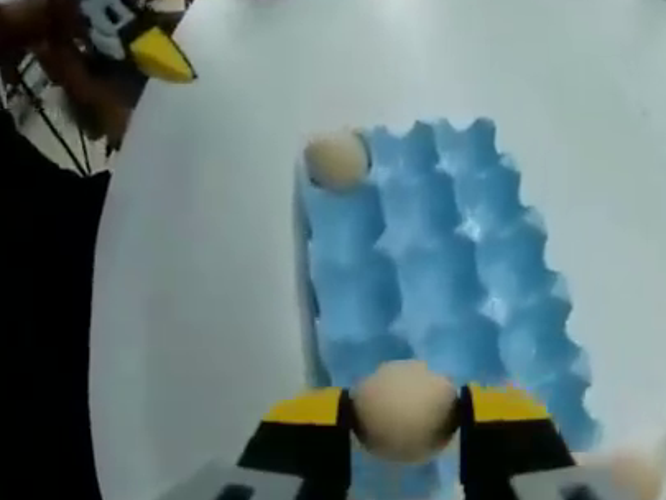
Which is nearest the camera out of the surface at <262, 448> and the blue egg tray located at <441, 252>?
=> The surface at <262, 448>
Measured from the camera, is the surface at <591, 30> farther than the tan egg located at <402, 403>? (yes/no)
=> Yes
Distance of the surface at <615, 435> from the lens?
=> Approx. 130 millimetres
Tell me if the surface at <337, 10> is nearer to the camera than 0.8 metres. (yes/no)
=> Yes
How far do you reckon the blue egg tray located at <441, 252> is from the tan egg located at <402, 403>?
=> Approx. 117 millimetres
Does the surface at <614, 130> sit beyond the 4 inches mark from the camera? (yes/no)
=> Yes
